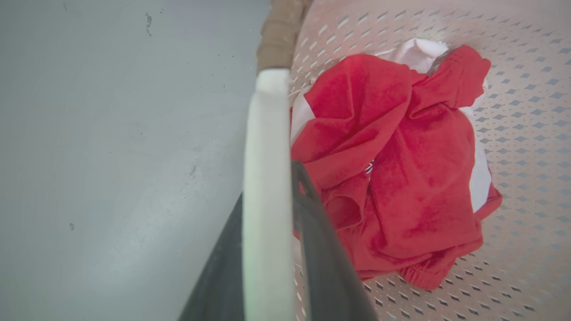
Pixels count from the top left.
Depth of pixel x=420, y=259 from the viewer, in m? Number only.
0.167
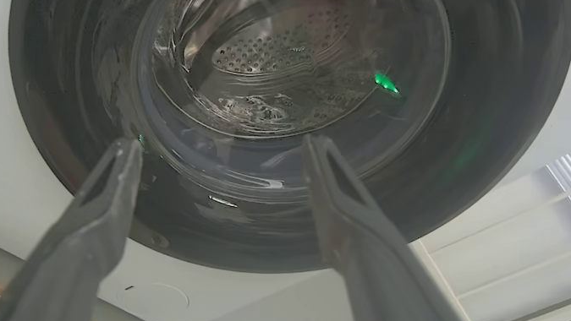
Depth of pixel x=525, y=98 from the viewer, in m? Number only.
0.412
